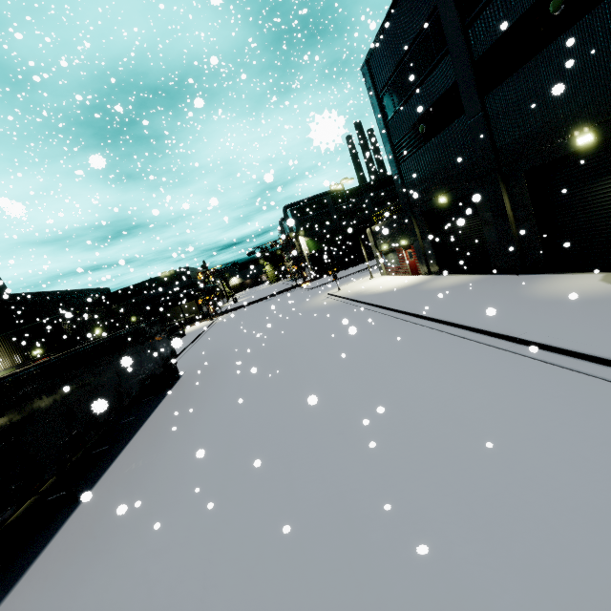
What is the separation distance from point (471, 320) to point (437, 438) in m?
6.16

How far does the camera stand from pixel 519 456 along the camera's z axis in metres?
5.04

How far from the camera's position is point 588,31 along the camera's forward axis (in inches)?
356

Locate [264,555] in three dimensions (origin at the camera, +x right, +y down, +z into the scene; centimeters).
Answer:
(-65, 402, 491)

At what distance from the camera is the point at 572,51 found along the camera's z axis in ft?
31.4

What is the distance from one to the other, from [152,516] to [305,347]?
32.9 ft

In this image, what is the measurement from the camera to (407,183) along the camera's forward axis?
20.9 meters

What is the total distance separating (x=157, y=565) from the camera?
5.48 meters

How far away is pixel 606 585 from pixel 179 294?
63.0m

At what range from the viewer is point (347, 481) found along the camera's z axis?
584cm

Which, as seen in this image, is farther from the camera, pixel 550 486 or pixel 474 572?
pixel 550 486

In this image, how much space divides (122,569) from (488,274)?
18713mm

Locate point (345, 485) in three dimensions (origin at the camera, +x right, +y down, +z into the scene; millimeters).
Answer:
(749, 3403, 5777)

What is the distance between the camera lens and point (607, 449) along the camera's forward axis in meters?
4.63

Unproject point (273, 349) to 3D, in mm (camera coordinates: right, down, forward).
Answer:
(-1871, 2597, 17875)

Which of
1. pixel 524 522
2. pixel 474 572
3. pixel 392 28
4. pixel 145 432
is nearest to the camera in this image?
pixel 474 572

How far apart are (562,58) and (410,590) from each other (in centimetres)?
1478

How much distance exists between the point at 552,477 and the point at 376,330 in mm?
10078

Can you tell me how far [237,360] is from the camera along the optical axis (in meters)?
18.5

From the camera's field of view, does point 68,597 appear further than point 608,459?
Yes

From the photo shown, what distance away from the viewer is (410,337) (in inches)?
477

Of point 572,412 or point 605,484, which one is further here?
point 572,412

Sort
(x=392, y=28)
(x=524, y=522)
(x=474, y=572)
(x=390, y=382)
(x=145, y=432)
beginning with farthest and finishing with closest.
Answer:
(x=392, y=28), (x=145, y=432), (x=390, y=382), (x=524, y=522), (x=474, y=572)
